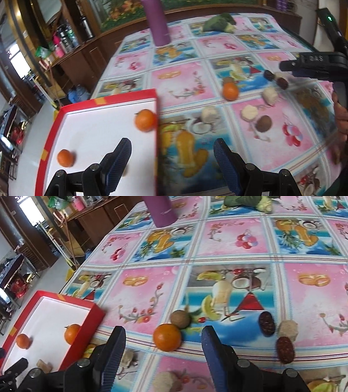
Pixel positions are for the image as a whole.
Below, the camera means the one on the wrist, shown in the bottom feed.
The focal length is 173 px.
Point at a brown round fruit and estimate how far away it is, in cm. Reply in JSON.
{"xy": [180, 319], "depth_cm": 19.6}
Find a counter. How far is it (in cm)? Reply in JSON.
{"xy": [248, 247], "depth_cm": 25.6}
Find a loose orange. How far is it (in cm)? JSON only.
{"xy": [167, 336], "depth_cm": 17.9}
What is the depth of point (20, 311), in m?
2.474
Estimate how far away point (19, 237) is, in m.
2.883
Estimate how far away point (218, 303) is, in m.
0.210
